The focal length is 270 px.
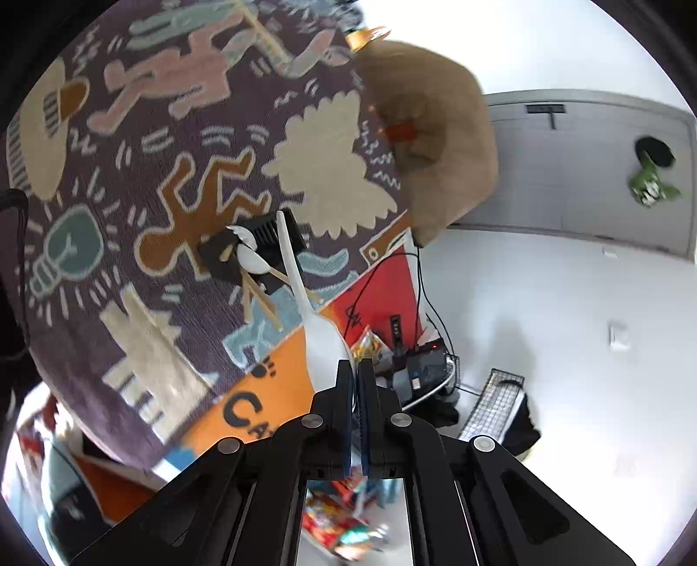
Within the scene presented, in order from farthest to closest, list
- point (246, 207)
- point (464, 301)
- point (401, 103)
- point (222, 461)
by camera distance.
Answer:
point (464, 301) → point (401, 103) → point (246, 207) → point (222, 461)

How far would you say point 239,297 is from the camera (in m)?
0.335

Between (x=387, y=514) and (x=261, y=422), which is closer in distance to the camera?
(x=261, y=422)

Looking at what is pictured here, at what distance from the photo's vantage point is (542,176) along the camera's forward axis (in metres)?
1.132

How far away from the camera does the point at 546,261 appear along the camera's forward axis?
1.108 metres

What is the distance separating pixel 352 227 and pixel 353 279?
0.296 ft

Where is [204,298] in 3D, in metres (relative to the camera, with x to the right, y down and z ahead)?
(-0.186, -0.002, 0.300)

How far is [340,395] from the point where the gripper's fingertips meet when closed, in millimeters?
39

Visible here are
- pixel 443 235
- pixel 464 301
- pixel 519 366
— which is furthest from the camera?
pixel 443 235

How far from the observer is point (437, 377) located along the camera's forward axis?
508 millimetres

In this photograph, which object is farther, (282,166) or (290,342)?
(290,342)

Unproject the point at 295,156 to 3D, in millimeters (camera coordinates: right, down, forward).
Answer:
(-85, -213, 352)

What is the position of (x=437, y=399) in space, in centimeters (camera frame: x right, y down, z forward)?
(19.3, 22.8, 56.1)

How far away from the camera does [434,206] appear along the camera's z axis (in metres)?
0.578

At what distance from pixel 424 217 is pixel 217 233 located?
46.6 centimetres

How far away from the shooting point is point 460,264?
53.47 inches

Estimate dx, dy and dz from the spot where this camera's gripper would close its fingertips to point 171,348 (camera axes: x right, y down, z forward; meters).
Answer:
(-0.226, 0.023, 0.146)

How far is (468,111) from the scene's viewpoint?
0.490 metres

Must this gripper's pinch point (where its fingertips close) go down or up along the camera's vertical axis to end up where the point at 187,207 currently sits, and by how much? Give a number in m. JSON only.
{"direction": "up", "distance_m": 0.147}

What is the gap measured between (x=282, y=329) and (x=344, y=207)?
0.223 meters

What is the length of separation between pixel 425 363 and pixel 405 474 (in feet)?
1.442

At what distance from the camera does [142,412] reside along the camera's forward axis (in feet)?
0.807

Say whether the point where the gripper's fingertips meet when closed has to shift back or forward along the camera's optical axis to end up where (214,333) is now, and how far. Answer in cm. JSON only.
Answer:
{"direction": "forward", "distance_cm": 18.6}

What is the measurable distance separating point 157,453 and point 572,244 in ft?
6.081

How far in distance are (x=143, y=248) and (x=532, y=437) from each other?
73.2cm

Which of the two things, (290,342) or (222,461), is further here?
(290,342)

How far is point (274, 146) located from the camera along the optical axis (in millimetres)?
325
